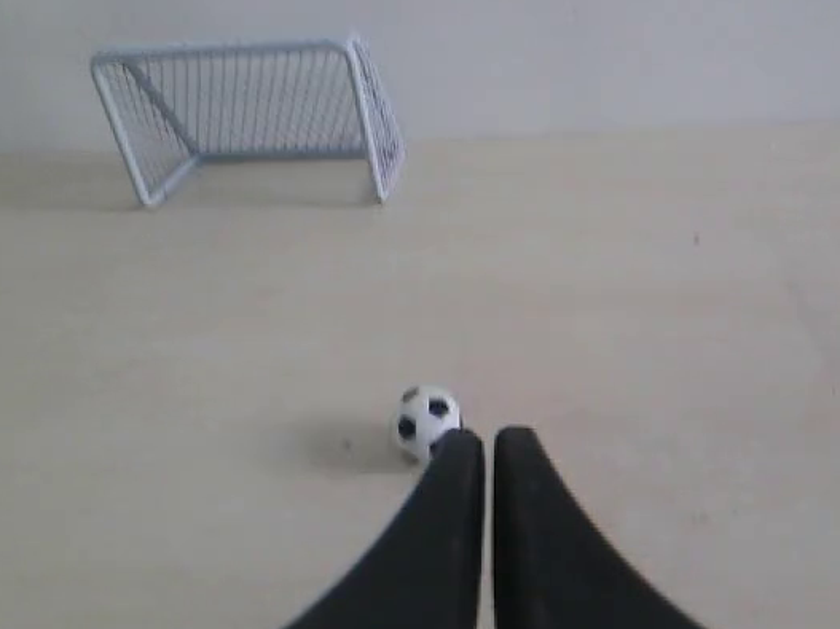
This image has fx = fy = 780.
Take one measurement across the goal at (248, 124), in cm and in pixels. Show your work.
Physical span ≈ 21.5 cm
Edge pixels: (114, 133), (394, 116)
Span in the image = √((394 − 114)² + (133 − 116)²) = 281 px
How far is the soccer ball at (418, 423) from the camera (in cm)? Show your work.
Physical span ≈ 3.5 cm
Edge pixels: (398, 445), (449, 393)
Span in the image = √((449 − 398)² + (445 − 393)²) = 73 px
Depth = focal length × physical span / span in the image = 780 × 3.5 / 73 = 37.4 cm
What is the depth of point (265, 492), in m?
0.390
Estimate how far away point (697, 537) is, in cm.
34.6
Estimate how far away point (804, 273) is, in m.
0.495
